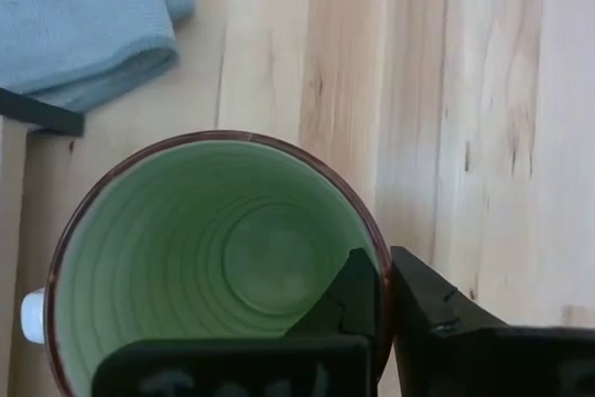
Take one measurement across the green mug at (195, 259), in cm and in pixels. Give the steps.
Real size ≈ 8.9 cm
Endpoints: (50, 270), (386, 246)
Apparent size = √((386 - 50)² + (270 - 246)²) = 337 px
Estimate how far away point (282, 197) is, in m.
0.155
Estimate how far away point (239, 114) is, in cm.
19.4
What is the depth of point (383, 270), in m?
0.091
